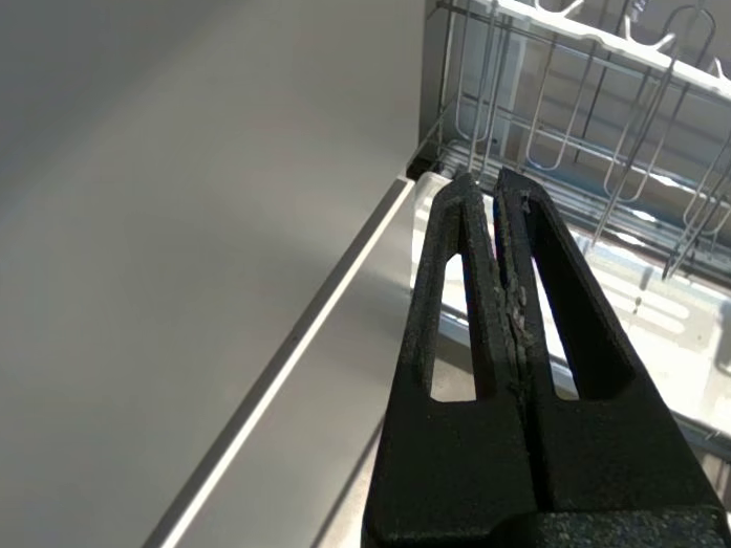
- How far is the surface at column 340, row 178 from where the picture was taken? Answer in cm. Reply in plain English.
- The depth of the surface at column 340, row 178 is 35.5 cm.
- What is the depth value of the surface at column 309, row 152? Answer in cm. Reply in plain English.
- The distance from the camera to the surface at column 309, row 152 is 30.5 cm.
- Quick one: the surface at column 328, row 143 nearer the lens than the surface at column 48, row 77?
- Nope
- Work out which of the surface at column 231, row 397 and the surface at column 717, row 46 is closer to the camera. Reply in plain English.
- Checking the surface at column 231, row 397 against the surface at column 717, row 46, the one with less depth is the surface at column 231, row 397.
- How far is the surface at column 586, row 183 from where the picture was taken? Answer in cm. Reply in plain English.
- The surface at column 586, row 183 sits 71.8 cm from the camera.
